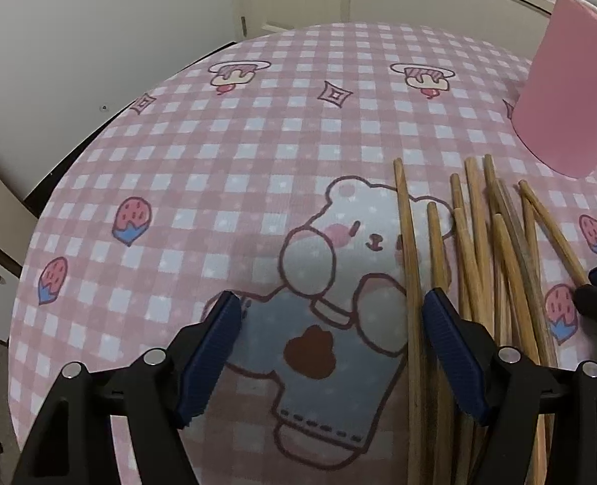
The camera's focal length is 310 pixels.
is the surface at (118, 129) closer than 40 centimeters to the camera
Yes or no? yes
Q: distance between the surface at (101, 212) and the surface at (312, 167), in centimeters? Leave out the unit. 12.8
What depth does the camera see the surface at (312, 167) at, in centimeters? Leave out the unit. 16.3
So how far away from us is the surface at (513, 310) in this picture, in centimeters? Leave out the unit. 11.1
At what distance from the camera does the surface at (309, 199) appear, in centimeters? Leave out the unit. 15.3
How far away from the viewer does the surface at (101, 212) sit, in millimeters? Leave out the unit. 160
